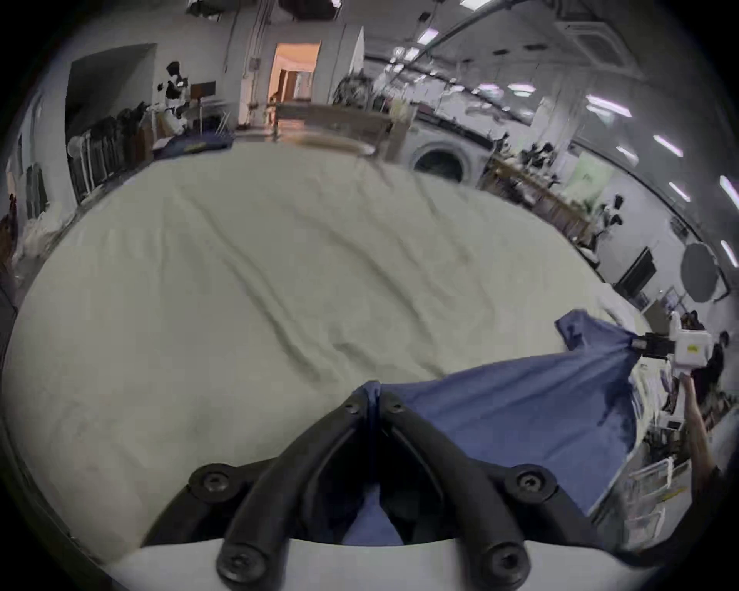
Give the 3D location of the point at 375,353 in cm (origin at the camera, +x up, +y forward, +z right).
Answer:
(-6.0, 22.6, 0.6)

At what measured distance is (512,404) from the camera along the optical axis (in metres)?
0.155

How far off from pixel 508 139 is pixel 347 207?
294.58 inches

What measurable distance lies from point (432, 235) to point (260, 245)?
0.318 meters

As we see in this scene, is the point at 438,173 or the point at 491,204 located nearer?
the point at 491,204

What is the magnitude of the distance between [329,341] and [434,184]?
2.364 ft

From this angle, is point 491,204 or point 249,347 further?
point 491,204

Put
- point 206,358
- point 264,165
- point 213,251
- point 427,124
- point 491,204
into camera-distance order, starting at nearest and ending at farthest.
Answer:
point 206,358
point 213,251
point 264,165
point 491,204
point 427,124

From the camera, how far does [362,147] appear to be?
1475 millimetres

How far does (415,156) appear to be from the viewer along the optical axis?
1.198 meters

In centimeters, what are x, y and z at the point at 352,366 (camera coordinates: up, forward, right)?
(-7.0, 21.0, -1.7)

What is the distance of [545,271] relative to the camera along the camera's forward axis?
50.5 cm

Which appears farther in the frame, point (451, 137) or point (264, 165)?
point (451, 137)

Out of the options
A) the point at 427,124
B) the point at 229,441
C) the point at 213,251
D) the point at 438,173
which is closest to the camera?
the point at 229,441

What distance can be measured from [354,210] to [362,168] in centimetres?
31.9

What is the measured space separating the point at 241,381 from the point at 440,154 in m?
1.540

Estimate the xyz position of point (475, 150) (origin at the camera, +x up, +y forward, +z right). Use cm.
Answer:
(95.7, 112.6, 68.9)

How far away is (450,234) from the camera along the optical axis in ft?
1.478

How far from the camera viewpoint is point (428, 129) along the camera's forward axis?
1049 millimetres

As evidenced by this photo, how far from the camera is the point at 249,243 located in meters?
0.276

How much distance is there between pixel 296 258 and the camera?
282 millimetres

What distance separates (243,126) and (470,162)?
534.4 centimetres

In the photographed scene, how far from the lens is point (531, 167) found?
10.071 ft
